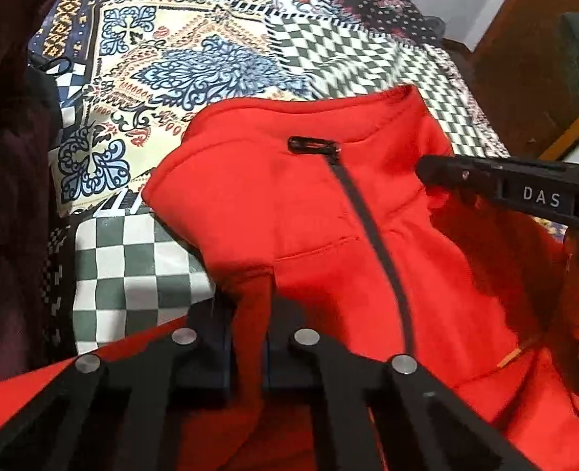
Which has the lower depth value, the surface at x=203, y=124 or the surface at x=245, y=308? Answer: the surface at x=245, y=308
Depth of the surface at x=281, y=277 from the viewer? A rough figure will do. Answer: 11 centimetres
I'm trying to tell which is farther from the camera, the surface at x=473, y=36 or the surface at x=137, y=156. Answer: the surface at x=473, y=36
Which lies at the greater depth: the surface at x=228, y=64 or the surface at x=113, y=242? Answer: the surface at x=228, y=64
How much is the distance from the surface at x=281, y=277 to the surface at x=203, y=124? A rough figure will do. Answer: 8 centimetres
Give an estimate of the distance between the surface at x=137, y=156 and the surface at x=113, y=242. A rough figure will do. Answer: 4 centimetres
